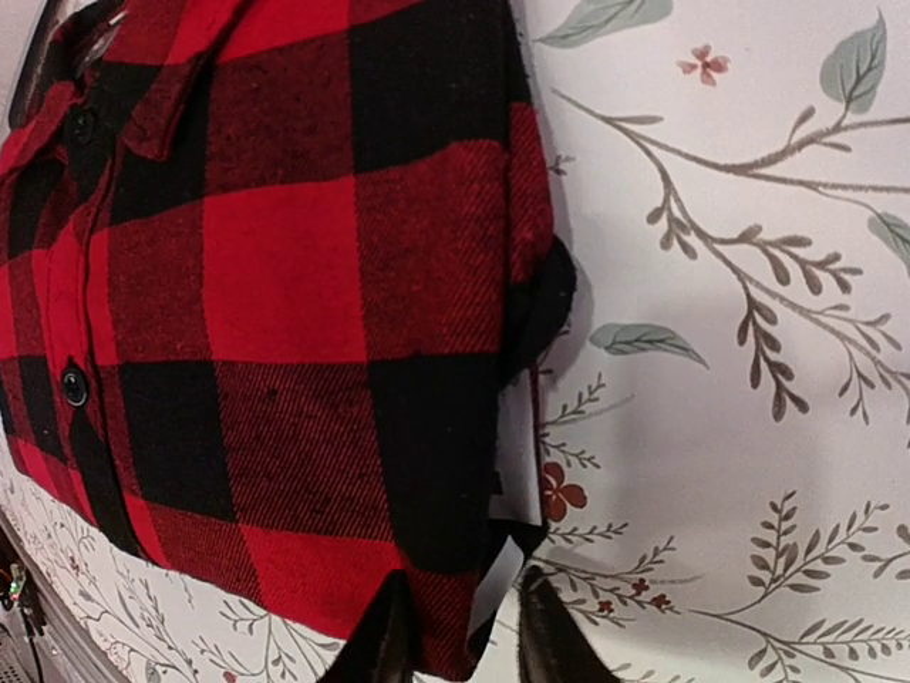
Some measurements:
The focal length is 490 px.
<question>Which way, right or left, is the correct direction to pan the camera to centre the dark button located at (74,377)?</question>
<answer>left</answer>
<question>If the gripper and the dark button located at (74,377) were listed in the camera's left-to-right order, would the dark button located at (74,377) come first?</question>
<answer>yes</answer>
<question>If this image were displayed mirrored, would the part of the red-and-black buffalo-check long sleeve shirt located at (286,266) show up on the right or left half?</question>
<answer>right</answer>
